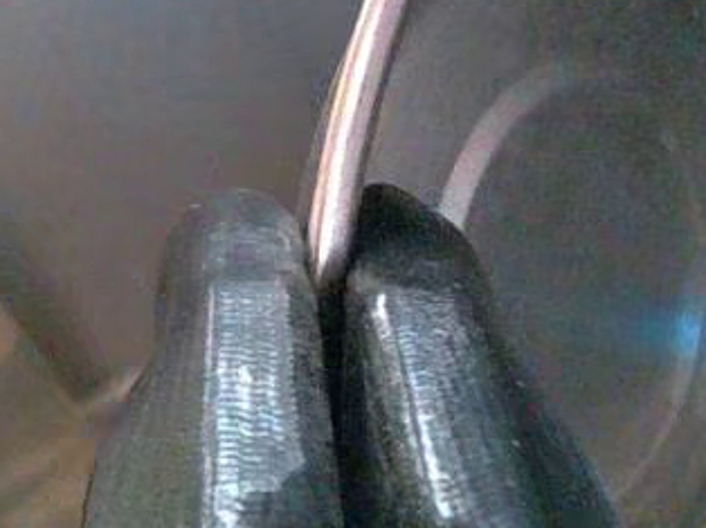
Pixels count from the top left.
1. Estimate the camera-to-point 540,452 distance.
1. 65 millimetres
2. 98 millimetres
1.
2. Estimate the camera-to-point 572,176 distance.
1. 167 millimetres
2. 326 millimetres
1.
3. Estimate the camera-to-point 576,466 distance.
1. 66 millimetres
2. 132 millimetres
1.
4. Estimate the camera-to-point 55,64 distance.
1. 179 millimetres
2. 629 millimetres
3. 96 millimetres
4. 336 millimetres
4.
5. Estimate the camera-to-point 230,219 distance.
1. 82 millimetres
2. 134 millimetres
1.
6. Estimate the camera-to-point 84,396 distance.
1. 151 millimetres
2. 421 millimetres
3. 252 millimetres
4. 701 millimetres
2.
